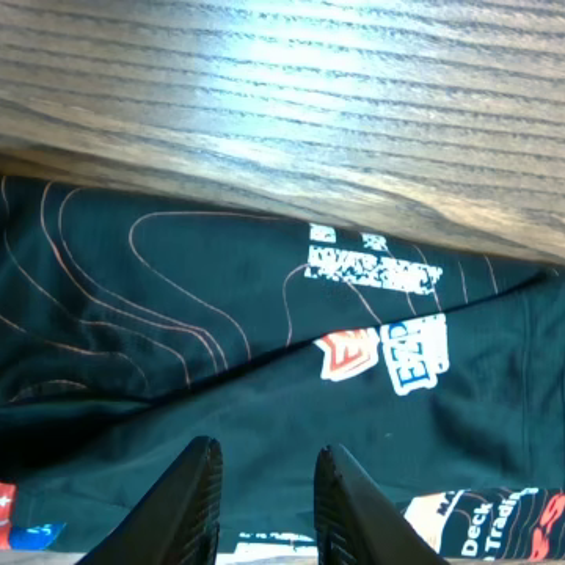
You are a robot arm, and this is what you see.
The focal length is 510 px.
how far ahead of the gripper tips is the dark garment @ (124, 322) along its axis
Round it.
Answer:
8 cm.
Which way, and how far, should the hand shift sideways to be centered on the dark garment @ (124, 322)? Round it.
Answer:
5 cm to the left.
